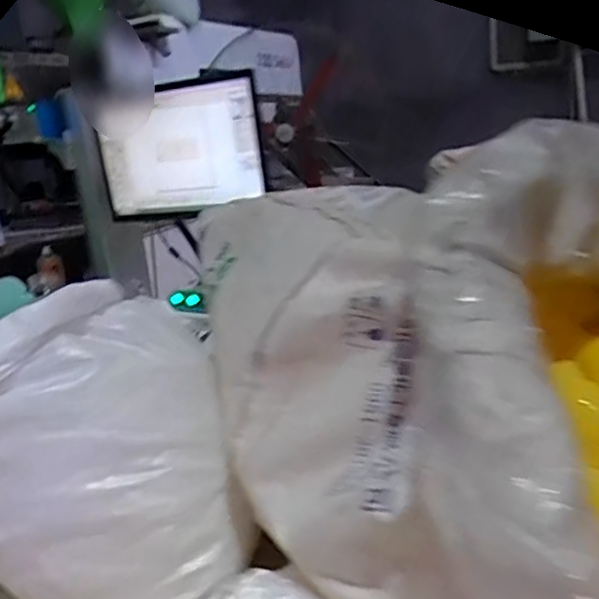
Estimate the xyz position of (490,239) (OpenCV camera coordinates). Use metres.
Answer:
(0.169, -0.053, 0.548)

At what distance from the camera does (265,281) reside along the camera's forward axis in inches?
30.12

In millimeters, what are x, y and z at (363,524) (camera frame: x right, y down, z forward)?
(54, 191, 527)

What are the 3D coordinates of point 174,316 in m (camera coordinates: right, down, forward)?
(-0.295, 0.039, 1.463)

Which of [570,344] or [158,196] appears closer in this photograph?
[570,344]

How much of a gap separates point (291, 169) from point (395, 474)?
2510 millimetres

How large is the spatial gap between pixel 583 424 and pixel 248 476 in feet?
1.129

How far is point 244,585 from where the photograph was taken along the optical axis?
59.0cm

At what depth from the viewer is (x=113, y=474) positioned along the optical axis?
2.206 feet

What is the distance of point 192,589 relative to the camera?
65.1 centimetres

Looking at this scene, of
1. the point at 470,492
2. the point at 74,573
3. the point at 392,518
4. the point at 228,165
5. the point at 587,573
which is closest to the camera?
the point at 587,573

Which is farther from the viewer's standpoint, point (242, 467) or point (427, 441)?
point (242, 467)

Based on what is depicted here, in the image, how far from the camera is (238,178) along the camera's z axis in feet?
4.395

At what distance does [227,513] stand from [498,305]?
0.401m

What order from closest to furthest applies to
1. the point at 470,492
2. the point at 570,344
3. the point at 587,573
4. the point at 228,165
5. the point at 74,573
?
the point at 587,573 < the point at 470,492 < the point at 74,573 < the point at 570,344 < the point at 228,165

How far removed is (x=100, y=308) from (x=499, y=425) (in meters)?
0.560

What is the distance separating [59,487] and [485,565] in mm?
459

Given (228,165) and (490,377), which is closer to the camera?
(490,377)

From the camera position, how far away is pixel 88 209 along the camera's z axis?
1630 millimetres

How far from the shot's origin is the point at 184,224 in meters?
1.539

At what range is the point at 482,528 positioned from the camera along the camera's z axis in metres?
0.402

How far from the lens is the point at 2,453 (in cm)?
65.4

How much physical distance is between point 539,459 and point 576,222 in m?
0.352
